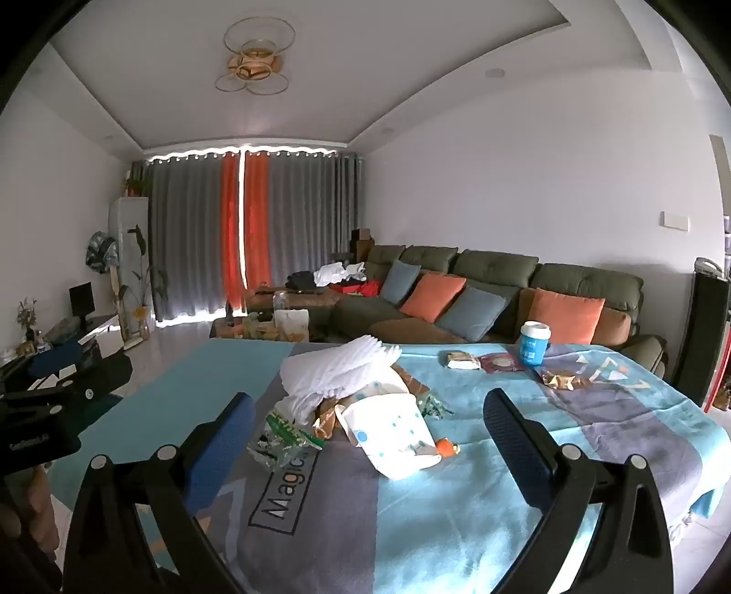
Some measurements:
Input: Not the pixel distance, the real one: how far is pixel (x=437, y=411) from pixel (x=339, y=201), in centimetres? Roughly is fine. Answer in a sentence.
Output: The Euclidean distance from pixel (x=437, y=411) to pixel (x=339, y=201) measures 403 cm.
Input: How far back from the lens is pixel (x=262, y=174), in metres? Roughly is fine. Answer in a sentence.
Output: Pixel (x=262, y=174) appears at a camera distance of 3.30 m.
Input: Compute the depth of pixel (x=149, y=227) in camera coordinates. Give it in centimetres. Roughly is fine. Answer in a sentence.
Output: Relative to the camera, pixel (x=149, y=227) sits at a depth of 273 cm.
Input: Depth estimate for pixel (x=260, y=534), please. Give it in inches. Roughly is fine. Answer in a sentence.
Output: Pixel (x=260, y=534) sits 6 in from the camera.
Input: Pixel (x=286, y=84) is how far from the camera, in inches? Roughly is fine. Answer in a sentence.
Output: Pixel (x=286, y=84) has a depth from the camera of 68 in.
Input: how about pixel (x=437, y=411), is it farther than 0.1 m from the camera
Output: Yes
